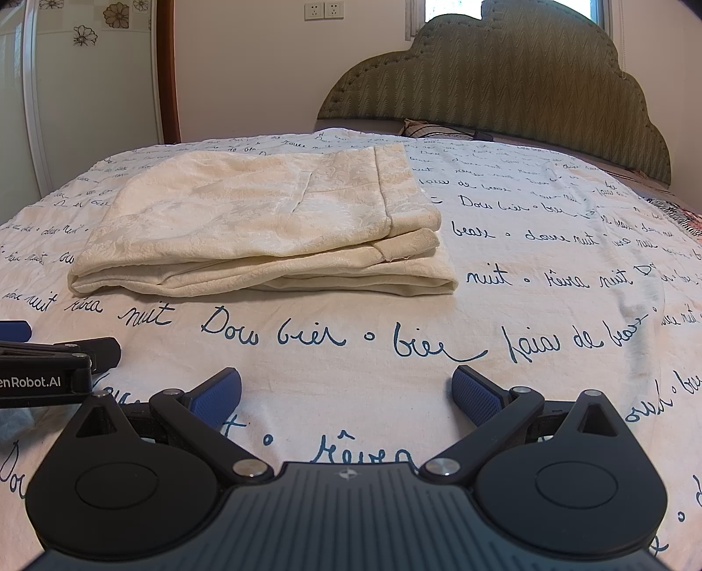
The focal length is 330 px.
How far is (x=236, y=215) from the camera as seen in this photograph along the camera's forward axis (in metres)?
0.216

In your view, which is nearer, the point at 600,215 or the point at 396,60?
the point at 600,215

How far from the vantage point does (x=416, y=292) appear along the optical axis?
0.193m

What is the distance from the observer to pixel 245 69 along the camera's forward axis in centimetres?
117.8

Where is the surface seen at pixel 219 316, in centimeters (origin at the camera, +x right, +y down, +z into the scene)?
(-7.3, 1.1, 17.2)

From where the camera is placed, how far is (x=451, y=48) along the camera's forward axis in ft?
3.439

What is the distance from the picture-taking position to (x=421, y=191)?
0.243 metres

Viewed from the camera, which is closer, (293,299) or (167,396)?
(167,396)

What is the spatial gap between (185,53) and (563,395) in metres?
1.816

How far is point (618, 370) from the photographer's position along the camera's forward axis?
0.139 m

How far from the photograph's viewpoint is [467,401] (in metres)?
0.117

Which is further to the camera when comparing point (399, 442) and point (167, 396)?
point (399, 442)

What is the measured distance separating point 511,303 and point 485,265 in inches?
1.72

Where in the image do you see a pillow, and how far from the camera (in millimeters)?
(430, 129), 1084 millimeters

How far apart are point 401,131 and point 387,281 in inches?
49.42

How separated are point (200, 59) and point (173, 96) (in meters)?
0.233

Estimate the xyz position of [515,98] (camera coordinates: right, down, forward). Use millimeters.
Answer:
(740, -895, 1148)

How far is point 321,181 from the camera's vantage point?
281 millimetres
